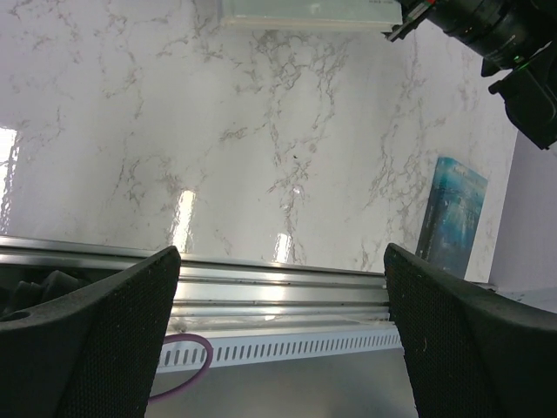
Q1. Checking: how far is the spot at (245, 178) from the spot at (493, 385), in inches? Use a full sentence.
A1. The vector from the spot at (245, 178) to the spot at (493, 385) has a length of 15.1 inches.

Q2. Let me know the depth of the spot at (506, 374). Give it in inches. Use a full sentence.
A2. Seen from the camera, the spot at (506, 374) lies at a depth of 2.6 inches.

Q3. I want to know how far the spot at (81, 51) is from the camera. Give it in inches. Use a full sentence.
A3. The photo places the spot at (81, 51) at a depth of 12.8 inches.

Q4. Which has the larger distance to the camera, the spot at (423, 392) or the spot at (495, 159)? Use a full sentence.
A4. Of the two, the spot at (423, 392) and the spot at (495, 159), the farther is the spot at (495, 159).

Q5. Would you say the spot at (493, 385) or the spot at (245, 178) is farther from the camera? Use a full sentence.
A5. Of the two, the spot at (493, 385) and the spot at (245, 178), the farther is the spot at (245, 178).

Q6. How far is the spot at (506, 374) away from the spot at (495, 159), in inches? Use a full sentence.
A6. From the spot at (506, 374) to the spot at (495, 159) it is 33.2 inches.

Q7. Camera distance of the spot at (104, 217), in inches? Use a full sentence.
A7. The distance between the lens and the spot at (104, 217) is 13.8 inches.

